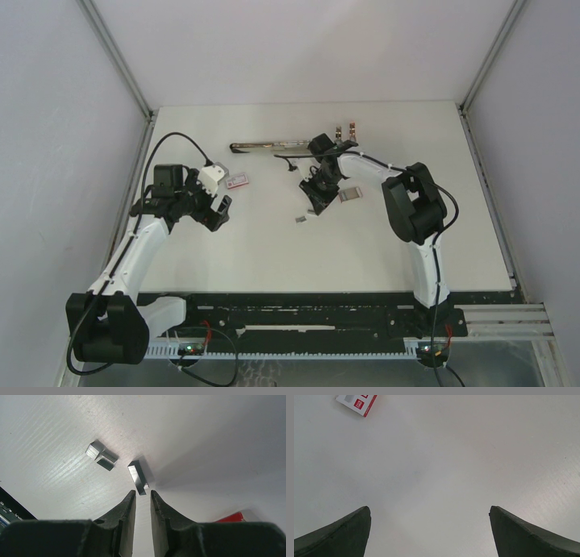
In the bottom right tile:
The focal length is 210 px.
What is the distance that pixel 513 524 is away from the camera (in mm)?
108

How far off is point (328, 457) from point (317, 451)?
0.055ft

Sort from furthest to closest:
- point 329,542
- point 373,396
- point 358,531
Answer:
point 373,396 → point 358,531 → point 329,542

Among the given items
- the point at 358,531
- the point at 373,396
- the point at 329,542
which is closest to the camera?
the point at 329,542

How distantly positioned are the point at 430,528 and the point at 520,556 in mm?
175

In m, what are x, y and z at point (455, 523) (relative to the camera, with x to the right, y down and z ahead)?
(0.024, 0.062, 0.262)

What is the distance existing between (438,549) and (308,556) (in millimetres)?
209

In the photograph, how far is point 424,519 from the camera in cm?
26.4

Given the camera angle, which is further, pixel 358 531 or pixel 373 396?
pixel 373 396

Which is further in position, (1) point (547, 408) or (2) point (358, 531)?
(1) point (547, 408)

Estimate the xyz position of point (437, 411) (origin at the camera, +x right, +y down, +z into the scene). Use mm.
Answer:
(1, -80, 259)

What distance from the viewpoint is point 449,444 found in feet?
0.852

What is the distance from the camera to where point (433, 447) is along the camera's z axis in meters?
0.260

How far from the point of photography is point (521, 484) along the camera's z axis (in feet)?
0.846

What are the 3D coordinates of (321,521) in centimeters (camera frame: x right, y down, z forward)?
(-15.6, 6.1, 26.9)

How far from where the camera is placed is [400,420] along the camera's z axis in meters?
0.261

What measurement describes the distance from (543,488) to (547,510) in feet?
0.094

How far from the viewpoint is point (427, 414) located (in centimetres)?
25.9

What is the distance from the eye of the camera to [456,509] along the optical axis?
0.859ft

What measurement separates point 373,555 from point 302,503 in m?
0.119

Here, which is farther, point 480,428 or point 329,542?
point 480,428

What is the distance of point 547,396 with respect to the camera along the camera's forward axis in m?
0.254

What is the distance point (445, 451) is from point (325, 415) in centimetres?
16.2
